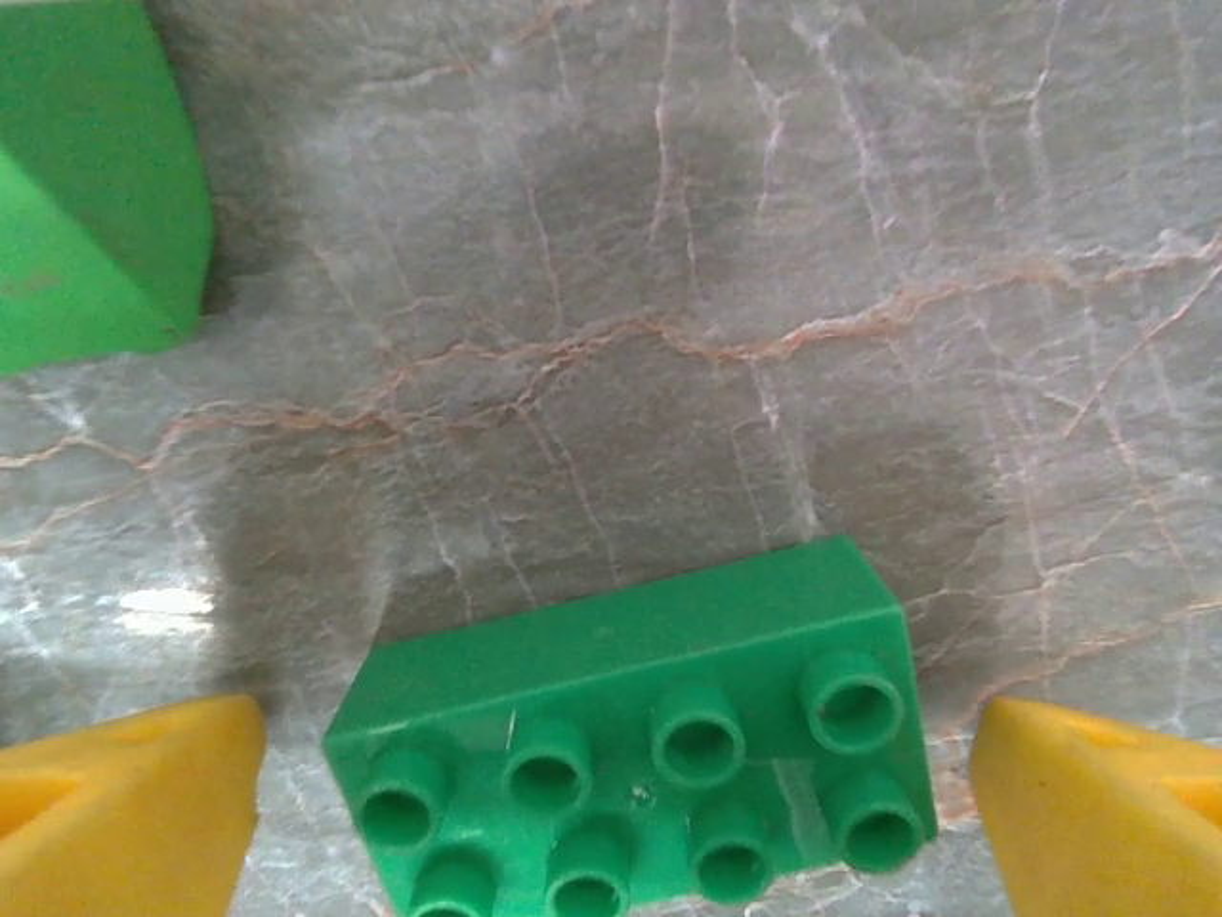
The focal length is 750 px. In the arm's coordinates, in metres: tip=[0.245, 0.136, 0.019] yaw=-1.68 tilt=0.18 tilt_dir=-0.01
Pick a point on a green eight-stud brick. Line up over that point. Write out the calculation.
Green eight-stud brick: pixel (640, 736)
Going straight down, the gripper lands at: (621, 733)
Error right in the image ≈ 0.002 m
Error up in the image ≈ 0.008 m
Image right, in the arm's axes = (cos(yaw), sin(yaw)) = (cos(-1.68), sin(-1.68)) = (-0.109, -0.994)
Image up, in the arm's axes = (-sin(yaw), cos(yaw)) = (0.994, -0.109)
Move = error right * image right + error up * image up = 0.002 * (-0.109, -0.994) + 0.008 * (0.994, -0.109) = (0.008, -0.003) m
Target = tip + move = (0.245, 0.136) + (0.008, -0.003) = (0.253, 0.133) m
Distance to move = sqrt(0.008^2 + (-0.003)^2) = 0.009 m
Lined up before the move (within 0.02 m)? 0.009 < 0.02, so yes
